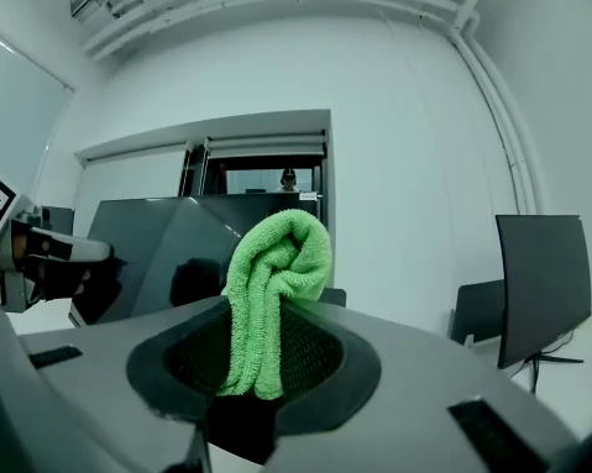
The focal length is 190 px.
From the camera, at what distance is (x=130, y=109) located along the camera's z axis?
2.751ft

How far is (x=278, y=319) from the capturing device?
0.10 meters

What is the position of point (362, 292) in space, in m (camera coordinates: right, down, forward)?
(0.249, 0.208, 0.696)

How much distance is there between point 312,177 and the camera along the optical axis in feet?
3.42

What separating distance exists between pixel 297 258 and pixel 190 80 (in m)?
1.41

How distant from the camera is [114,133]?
2.709 feet

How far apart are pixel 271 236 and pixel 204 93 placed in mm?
1210

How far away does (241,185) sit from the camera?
1.06 meters

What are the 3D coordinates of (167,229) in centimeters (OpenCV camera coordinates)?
(-22.4, -0.7, 28.0)

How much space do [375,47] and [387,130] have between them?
670mm

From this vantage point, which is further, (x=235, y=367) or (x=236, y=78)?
(x=236, y=78)

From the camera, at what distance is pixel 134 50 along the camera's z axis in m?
0.95

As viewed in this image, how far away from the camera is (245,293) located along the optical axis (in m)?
0.10

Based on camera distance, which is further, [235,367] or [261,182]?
[261,182]

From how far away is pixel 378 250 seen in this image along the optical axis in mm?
710

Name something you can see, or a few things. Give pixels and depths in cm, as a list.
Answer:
- cloth (278, 290): 9.8 cm

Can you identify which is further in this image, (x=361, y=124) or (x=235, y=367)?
(x=361, y=124)

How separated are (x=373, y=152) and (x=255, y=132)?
0.64 metres
